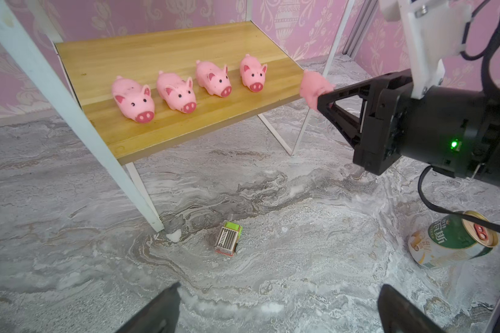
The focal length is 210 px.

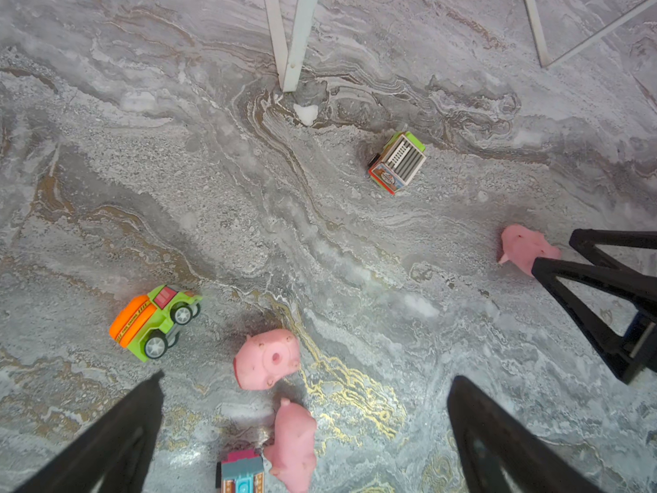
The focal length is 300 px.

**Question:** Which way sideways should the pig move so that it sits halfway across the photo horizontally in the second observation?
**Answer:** Left.

